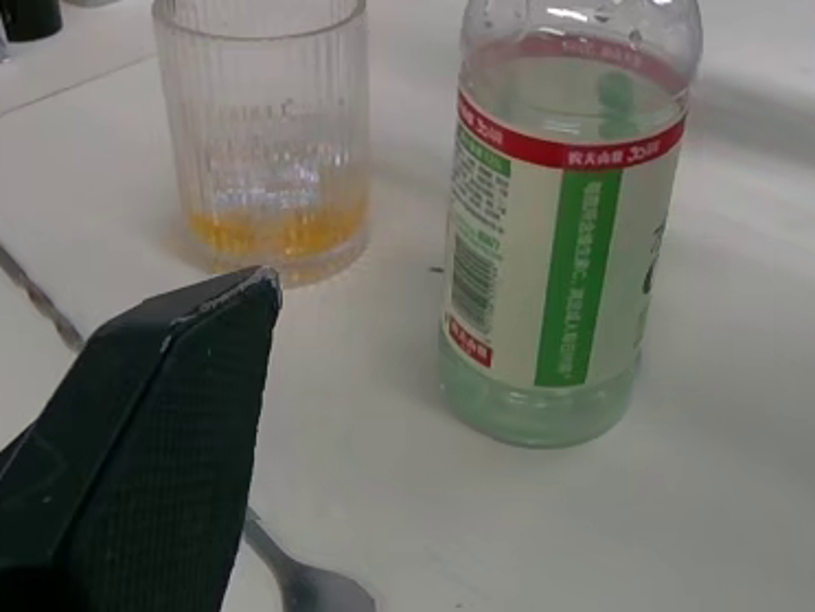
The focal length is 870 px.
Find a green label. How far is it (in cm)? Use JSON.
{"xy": [588, 205], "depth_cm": 21.2}
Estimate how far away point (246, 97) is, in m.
0.267
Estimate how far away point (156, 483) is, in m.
0.068
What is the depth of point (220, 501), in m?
0.079
